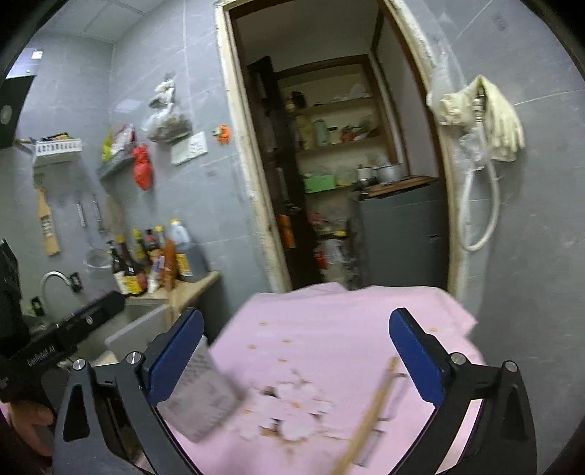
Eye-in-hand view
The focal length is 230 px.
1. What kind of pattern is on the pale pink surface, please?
A floral pattern
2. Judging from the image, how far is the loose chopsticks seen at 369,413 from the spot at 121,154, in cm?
Around 113.8 cm.
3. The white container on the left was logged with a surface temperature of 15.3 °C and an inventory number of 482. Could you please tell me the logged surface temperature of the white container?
The white container's logged surface temperature is 15.3 °C.
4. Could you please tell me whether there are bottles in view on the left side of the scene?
Yes, there are.
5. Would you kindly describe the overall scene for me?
Two black gripper fingers reach in over a pale pink surface with some slender sticks lying on it, and a white container stands to the left. Behind it are grey walls with hanging kitchen items, some bottles, and an open doorway showing cluttered shelves.
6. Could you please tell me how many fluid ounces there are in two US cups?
There are 16 US fluid ounces in two US cups.
